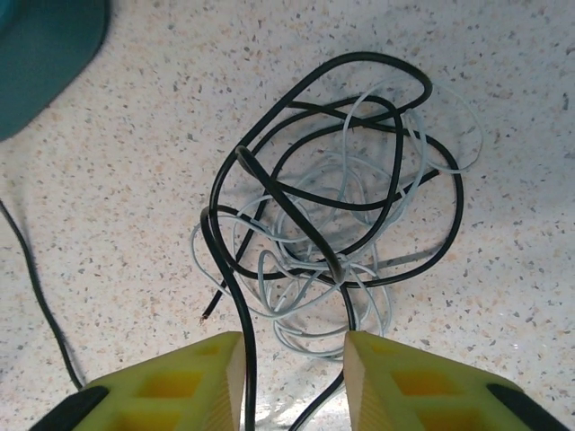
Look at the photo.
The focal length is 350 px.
farther of the spot at (532,223) and the spot at (92,266): spot at (92,266)
distance the spot at (146,100) to the spot at (305,279) (mm): 142
measured distance the spot at (325,201) to the spot at (266,82) (mm): 77
